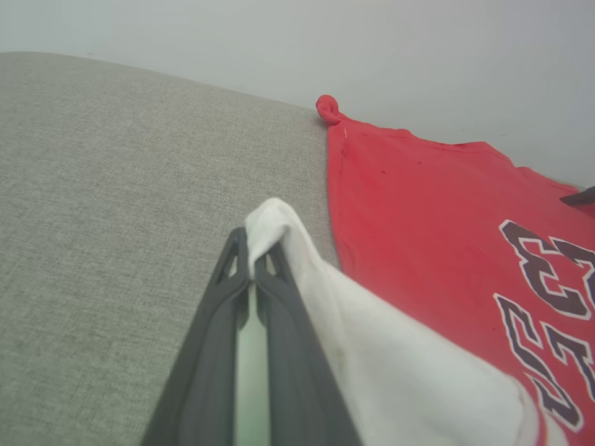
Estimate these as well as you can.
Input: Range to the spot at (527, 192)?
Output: 32.4 cm
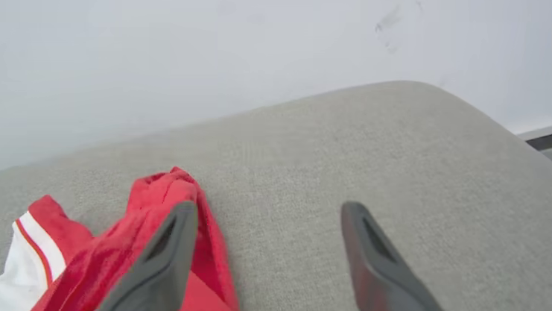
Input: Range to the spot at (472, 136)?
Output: 36.1 cm
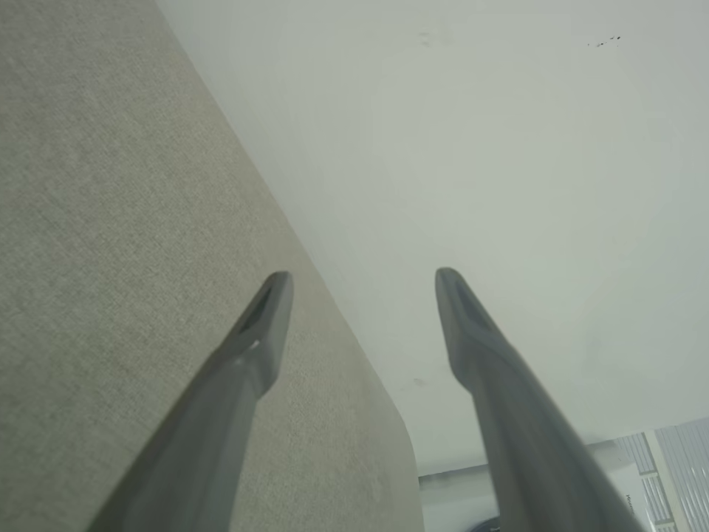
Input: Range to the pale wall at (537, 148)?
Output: 59.2 cm
